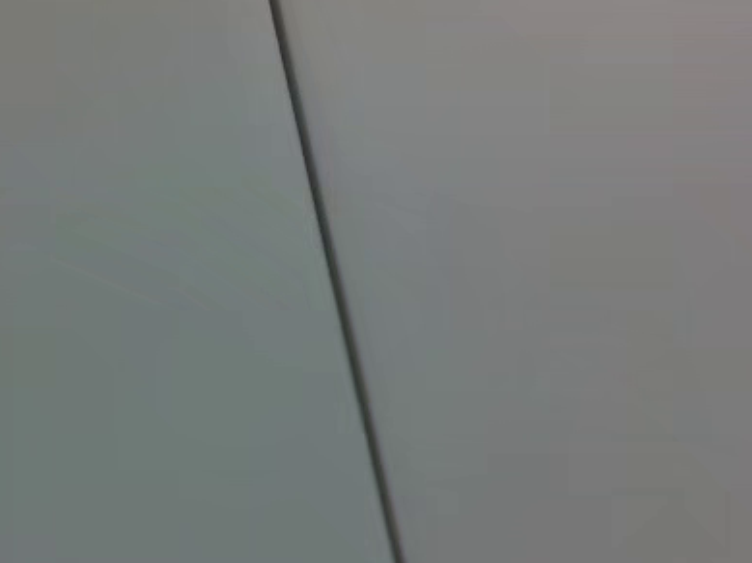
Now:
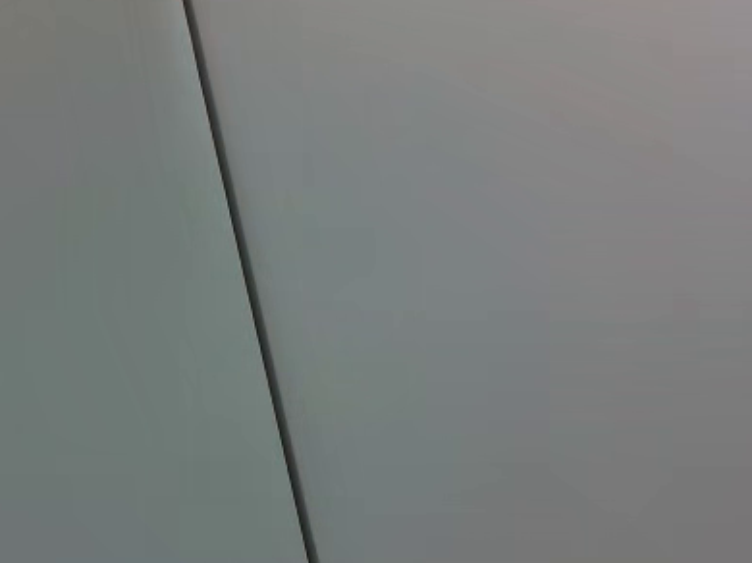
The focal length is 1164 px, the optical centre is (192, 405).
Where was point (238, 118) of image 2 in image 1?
out of view
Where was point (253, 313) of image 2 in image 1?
[269, 9]
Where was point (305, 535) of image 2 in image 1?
[324, 235]
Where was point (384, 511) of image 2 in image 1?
[404, 209]
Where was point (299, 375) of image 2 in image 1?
[318, 72]
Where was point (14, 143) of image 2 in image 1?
out of view
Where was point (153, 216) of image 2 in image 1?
out of view
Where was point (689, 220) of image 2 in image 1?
out of view
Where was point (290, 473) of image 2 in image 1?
[308, 174]
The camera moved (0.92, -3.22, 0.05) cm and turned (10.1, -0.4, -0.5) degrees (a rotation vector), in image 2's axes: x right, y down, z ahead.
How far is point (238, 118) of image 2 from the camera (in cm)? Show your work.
Match in image 1: out of view, so can't triangulate
Estimated depth ~ 49.8 cm
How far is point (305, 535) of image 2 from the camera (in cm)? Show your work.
Match in image 1: (324, 235)
Lens distortion: small
Without the rotation = (324, 235) rotated by (-10.1, 0.4, 0.5) degrees = (331, 443)
Parallax in y = 443 - 535 = -92 px
Pixels from centre = 443 - 405 = 38 px
Depth = (focal length * move down - pixels from centre * move ahead) / parallax = (1164 * (-3.22) - 38 * 0.05) / (-92) = (-3748.08 - 1.9) / (-92) = -3749.98 / (-92) = 40.8 cm
